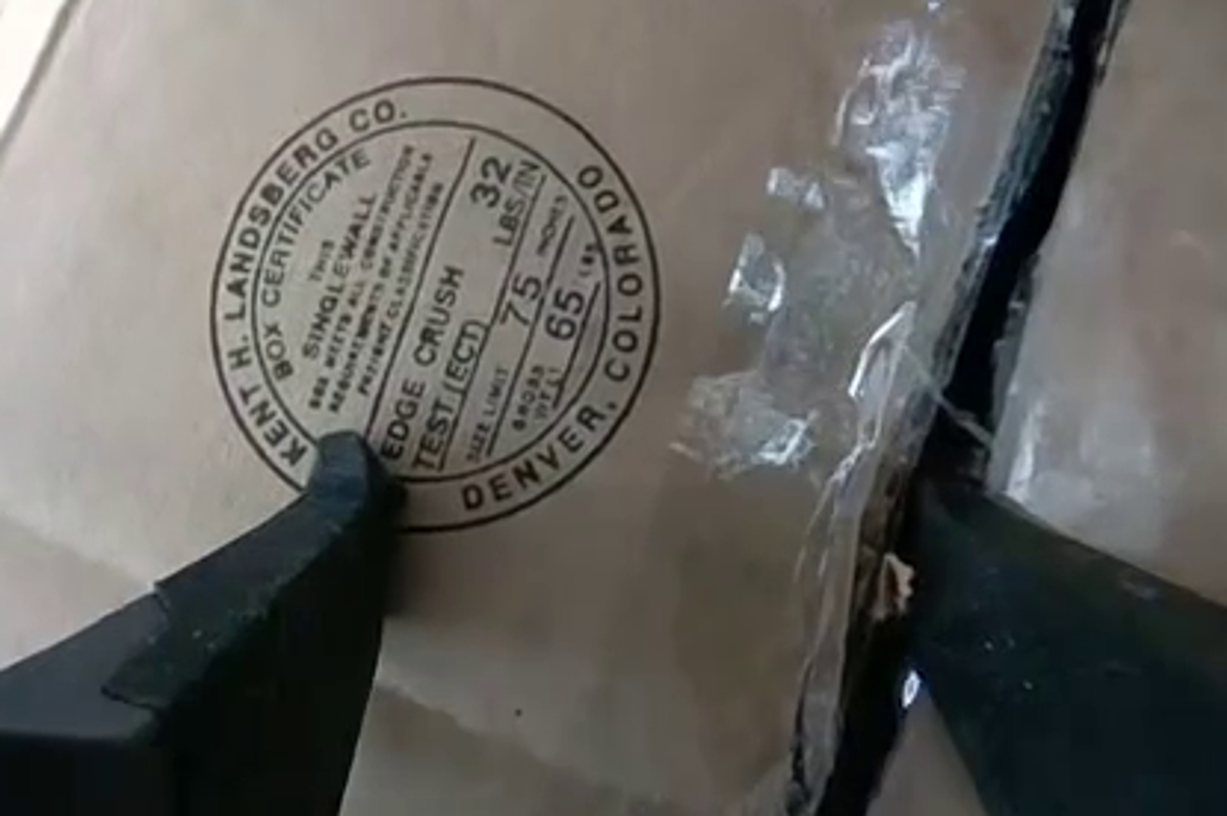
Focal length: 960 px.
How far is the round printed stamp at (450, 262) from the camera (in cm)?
11.6
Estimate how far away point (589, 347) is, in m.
0.110
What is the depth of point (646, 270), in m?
0.110
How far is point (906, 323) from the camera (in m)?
0.103
